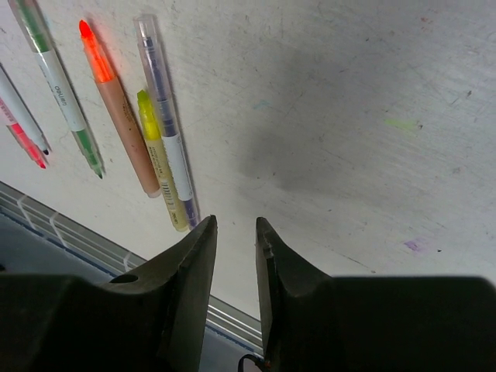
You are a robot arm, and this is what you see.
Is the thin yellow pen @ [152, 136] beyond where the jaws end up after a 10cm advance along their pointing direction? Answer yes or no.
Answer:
No.
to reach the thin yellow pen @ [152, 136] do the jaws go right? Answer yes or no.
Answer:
No.
